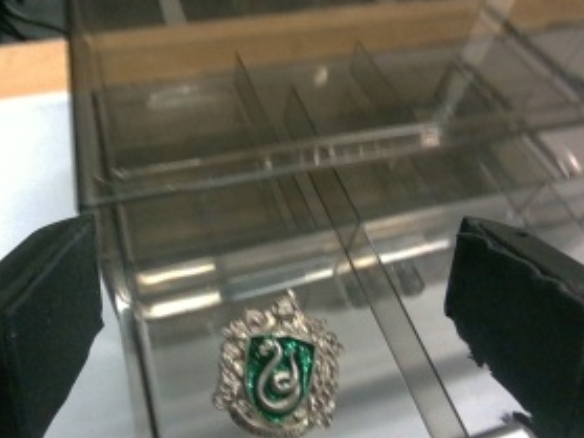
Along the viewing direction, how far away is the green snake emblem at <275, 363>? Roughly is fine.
11 cm
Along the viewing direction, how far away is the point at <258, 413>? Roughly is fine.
11 cm
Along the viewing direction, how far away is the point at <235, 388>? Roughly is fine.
11 cm
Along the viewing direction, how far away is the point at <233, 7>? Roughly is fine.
22 cm
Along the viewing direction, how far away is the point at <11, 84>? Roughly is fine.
31 cm
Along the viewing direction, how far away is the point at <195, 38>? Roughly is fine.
22 cm
